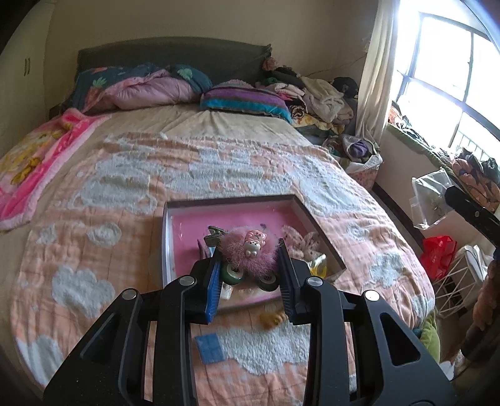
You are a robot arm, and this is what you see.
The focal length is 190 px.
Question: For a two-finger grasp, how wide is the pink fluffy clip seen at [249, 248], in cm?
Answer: 3.0 cm

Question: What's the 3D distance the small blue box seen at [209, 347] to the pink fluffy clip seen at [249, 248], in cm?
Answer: 19.3 cm

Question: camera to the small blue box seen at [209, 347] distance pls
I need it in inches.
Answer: 7.4 in

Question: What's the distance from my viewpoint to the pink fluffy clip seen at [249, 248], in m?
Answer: 0.098 m

